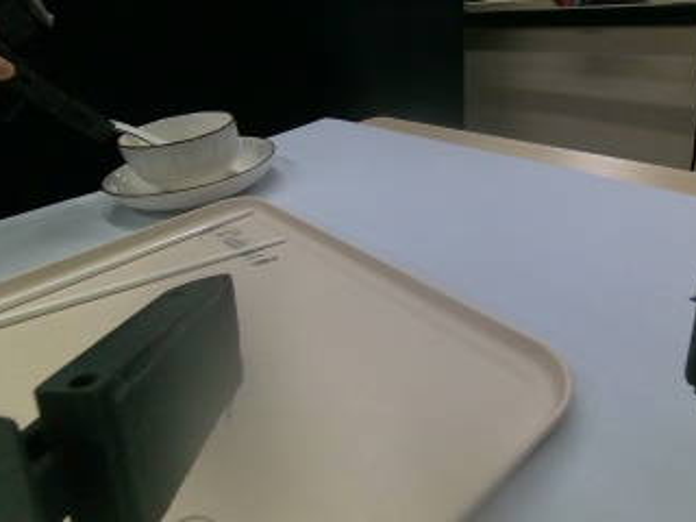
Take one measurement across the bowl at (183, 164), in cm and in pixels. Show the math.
Physical span ~ 10.3 cm
Opposite edges: (130, 164), (237, 137)
Apparent span = sqrt((237 - 130)**2 + (164 - 137)**2) = 110 px
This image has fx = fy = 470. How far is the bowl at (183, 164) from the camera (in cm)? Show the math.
Depth = focal length * physical span / apparent span = 470 * 10.3 / 110 = 44.0 cm
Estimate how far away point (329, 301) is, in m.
0.310
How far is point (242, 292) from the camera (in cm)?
33.0
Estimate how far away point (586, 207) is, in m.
0.388
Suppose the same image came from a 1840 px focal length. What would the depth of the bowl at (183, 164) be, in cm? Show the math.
Depth = focal length * physical span / apparent span = 1840 * 10.3 / 110 = 172.3 cm
